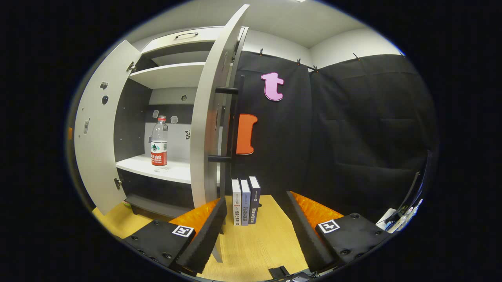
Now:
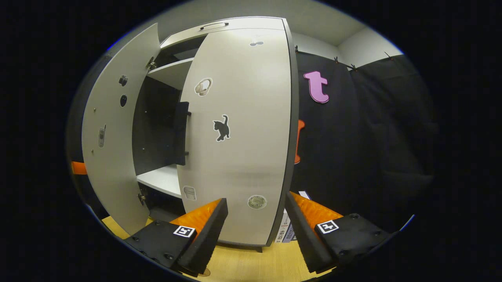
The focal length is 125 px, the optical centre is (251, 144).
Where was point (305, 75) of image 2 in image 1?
[262, 76]
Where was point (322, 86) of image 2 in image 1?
[277, 86]
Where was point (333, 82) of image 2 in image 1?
[289, 82]
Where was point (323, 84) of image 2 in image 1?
[279, 84]
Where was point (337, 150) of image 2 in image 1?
[289, 144]
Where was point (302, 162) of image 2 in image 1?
[255, 153]
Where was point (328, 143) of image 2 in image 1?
[279, 137]
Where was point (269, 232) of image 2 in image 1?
hidden
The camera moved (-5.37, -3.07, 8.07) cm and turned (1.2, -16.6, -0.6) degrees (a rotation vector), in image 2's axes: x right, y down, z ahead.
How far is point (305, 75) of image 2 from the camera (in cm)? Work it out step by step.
Match in image 1: (262, 76)
Lens distortion: too large to triangulate
Depth by eye ≈ 72.8 cm
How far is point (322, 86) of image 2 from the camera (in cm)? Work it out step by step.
Match in image 1: (277, 86)
Lens distortion: too large to triangulate
Depth by eye ≈ 72.0 cm
